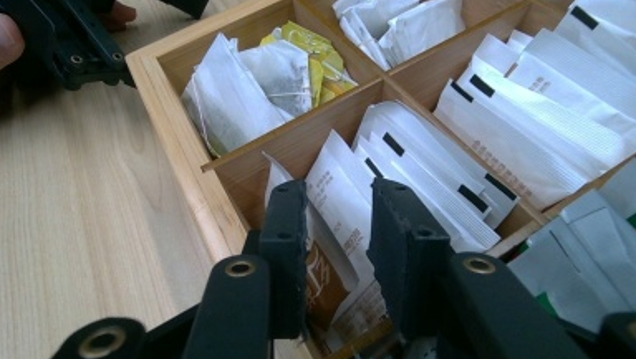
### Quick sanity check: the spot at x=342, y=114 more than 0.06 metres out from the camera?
Yes

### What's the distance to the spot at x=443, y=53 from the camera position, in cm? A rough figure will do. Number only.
13

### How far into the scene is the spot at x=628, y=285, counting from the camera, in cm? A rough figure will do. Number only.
7

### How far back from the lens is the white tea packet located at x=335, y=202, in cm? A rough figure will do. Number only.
13

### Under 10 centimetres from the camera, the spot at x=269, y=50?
No

